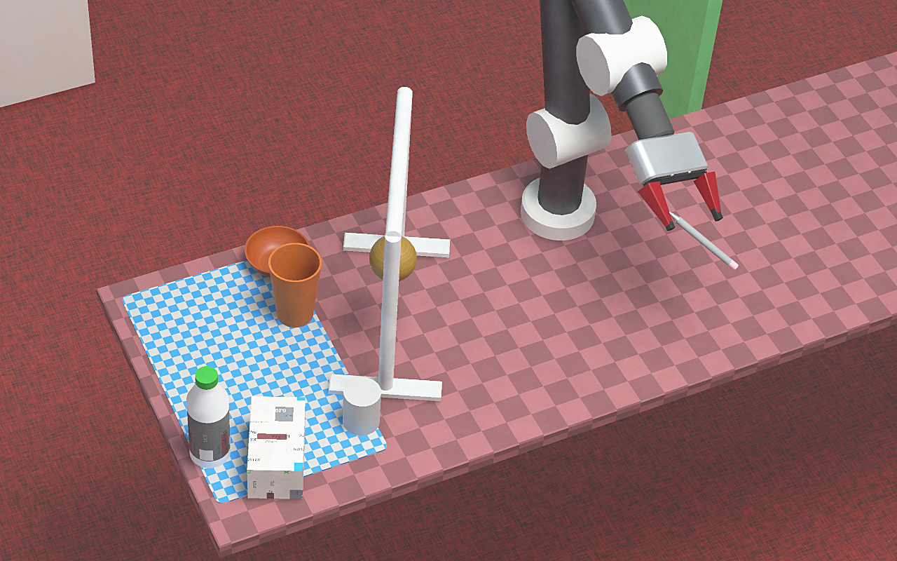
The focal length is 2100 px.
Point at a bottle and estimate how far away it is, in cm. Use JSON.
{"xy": [208, 420], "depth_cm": 281.0}
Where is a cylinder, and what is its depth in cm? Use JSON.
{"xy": [361, 406], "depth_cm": 289.1}
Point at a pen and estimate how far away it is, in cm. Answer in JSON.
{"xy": [704, 241], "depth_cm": 286.7}
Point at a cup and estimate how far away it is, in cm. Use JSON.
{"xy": [295, 282], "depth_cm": 297.8}
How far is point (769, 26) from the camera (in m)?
4.804
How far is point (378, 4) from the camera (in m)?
4.782
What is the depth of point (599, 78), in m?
2.916
